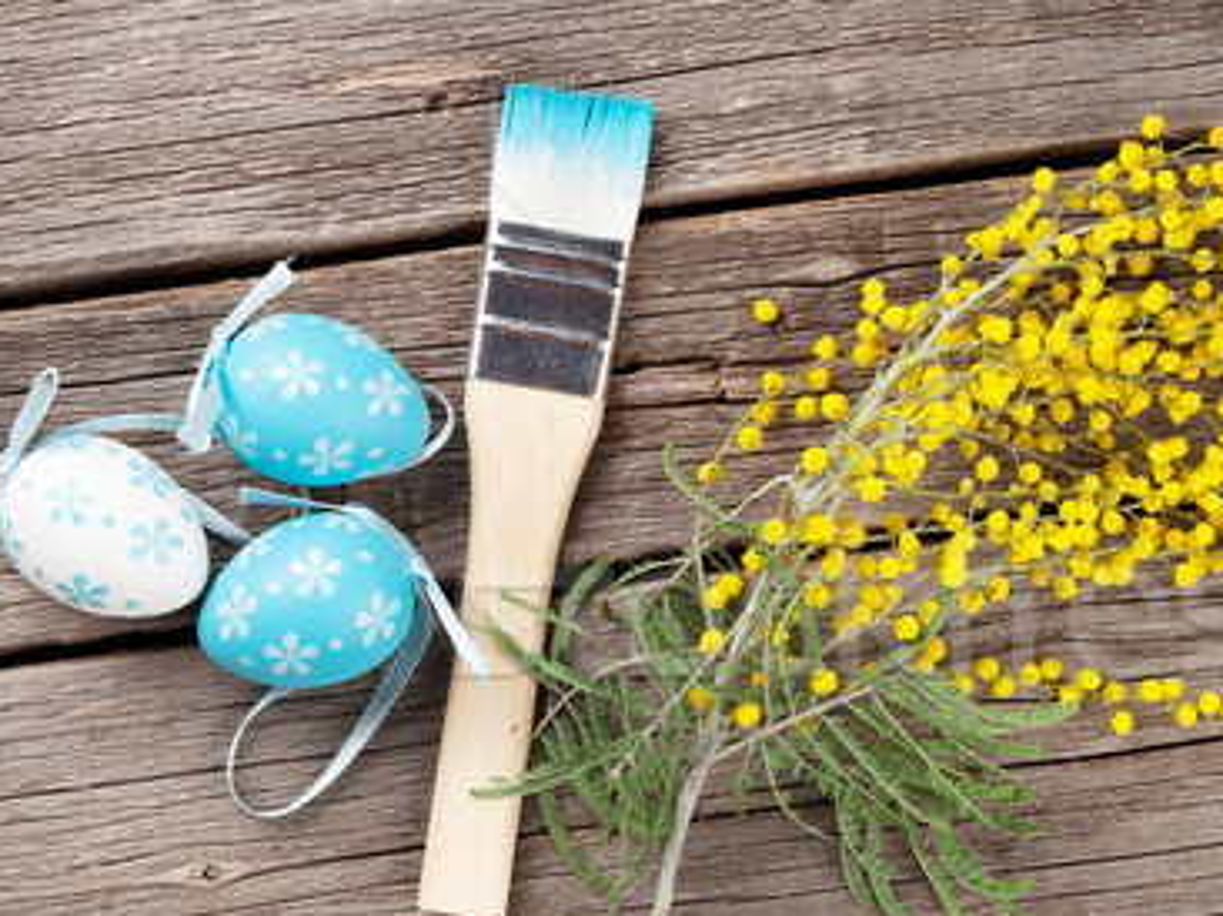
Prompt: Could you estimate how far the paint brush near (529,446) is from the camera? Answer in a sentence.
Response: From the look of it, the paint brush near (529,446) is 19.7 inches from the camera.

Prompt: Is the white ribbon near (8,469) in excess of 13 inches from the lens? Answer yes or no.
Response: Yes

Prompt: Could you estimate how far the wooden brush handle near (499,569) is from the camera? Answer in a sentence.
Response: Seen from the camera, the wooden brush handle near (499,569) lies at a depth of 19.8 inches.

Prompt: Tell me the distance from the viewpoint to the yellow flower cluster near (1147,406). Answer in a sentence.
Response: The distance between the camera and the yellow flower cluster near (1147,406) comes out to 20.0 inches.

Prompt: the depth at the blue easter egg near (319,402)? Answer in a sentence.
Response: The blue easter egg near (319,402) is at a depth of 18.5 inches.

